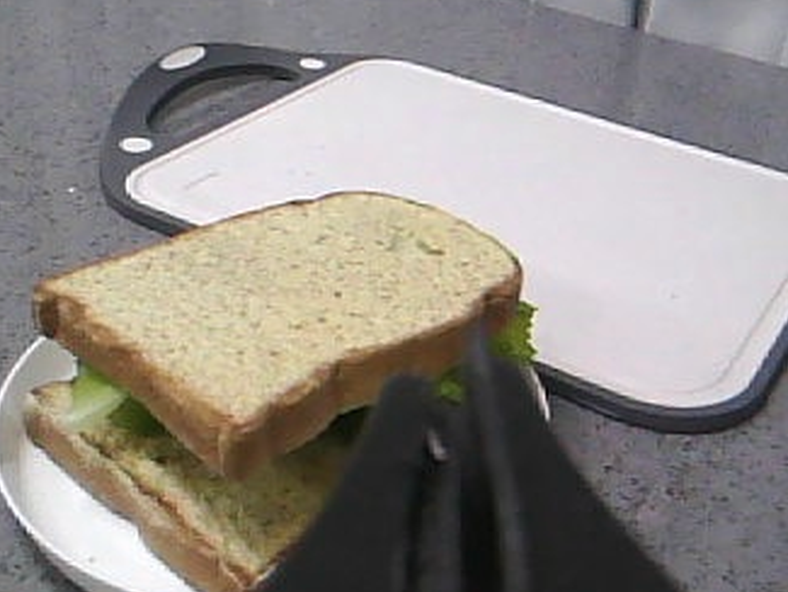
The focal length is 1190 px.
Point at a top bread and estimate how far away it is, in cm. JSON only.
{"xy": [265, 321], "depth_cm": 36.9}
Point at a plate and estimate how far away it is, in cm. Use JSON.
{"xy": [93, 544], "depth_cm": 36.3}
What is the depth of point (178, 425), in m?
0.34
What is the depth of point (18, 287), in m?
0.49
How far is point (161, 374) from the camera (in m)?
0.35
